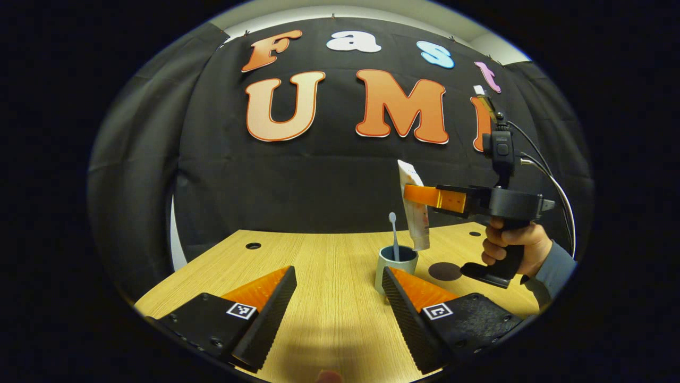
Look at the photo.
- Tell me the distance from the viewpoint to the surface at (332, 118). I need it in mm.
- approx. 549 millimetres
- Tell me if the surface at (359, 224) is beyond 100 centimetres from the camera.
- no
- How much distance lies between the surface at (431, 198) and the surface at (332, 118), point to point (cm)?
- approx. 47.6 centimetres
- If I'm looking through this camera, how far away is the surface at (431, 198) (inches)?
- approx. 9.1 inches
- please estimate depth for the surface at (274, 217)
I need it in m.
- approx. 0.647 metres
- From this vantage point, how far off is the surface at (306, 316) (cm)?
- approx. 24.0 centimetres
